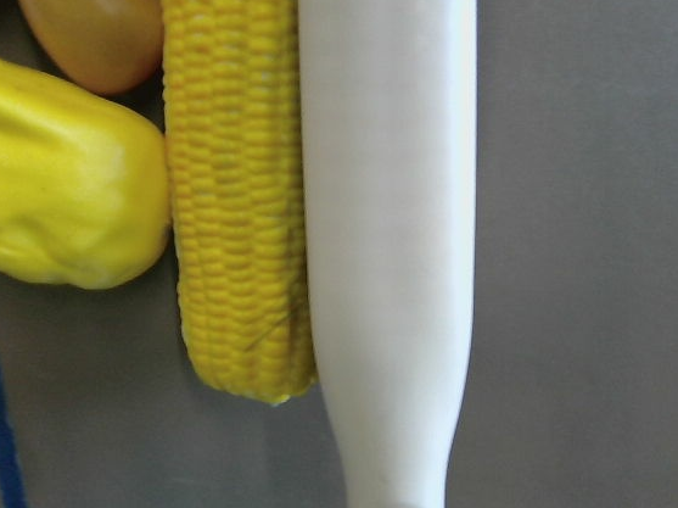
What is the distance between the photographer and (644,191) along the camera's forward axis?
20.1 cm

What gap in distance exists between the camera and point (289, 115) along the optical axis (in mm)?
134

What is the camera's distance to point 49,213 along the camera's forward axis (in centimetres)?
15.2

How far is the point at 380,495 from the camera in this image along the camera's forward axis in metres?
0.111

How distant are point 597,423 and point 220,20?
0.686 ft

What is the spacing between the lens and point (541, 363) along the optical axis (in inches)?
8.75

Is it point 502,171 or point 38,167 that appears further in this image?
point 502,171

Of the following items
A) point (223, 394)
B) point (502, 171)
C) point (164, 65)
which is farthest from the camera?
point (223, 394)

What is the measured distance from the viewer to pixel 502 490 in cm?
24.1

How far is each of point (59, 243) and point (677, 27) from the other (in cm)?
20.4

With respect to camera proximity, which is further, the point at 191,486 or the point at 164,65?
the point at 191,486

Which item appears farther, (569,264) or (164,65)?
(569,264)

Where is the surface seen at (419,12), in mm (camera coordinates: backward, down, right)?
(-104, -45, 15)

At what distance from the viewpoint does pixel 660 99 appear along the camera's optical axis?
0.191m

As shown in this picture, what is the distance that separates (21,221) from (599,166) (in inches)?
7.28

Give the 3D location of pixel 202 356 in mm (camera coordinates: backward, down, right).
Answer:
(-157, 29, -38)

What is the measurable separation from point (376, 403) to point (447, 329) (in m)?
0.020

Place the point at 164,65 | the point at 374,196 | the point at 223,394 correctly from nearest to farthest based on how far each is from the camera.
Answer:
1. the point at 374,196
2. the point at 164,65
3. the point at 223,394

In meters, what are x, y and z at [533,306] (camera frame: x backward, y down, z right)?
(-0.214, 0.020, 0.074)

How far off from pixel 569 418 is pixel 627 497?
52mm

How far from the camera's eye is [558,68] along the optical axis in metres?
0.187

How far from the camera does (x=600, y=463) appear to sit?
23.8 centimetres

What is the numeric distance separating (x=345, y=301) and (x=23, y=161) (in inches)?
3.85
